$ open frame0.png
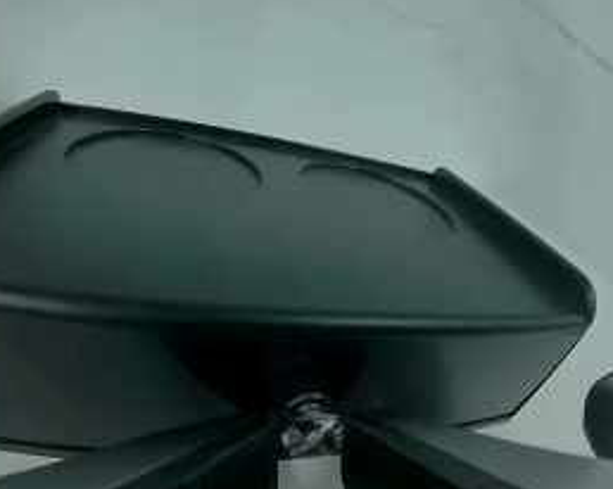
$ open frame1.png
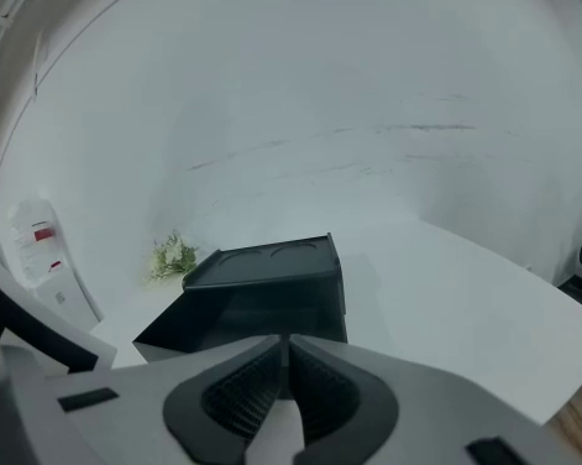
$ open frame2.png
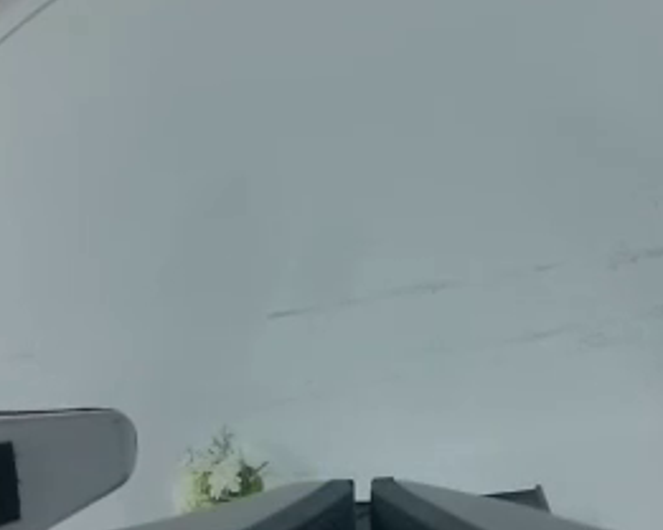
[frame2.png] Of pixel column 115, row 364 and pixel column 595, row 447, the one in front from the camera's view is pixel column 595, row 447.
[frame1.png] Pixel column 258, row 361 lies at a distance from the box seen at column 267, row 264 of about 20 centimeters.
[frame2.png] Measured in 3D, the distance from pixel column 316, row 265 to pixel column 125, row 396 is 50 centimeters.
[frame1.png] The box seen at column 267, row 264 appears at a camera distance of 28 centimeters.
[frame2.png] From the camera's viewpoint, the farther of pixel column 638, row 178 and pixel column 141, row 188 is pixel column 141, row 188.
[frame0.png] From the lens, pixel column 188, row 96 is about 37 centimeters away.
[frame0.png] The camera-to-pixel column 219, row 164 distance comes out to 14 centimeters.
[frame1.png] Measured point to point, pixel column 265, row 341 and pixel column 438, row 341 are 21 centimeters apart.
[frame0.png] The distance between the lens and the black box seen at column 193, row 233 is 11 centimeters.
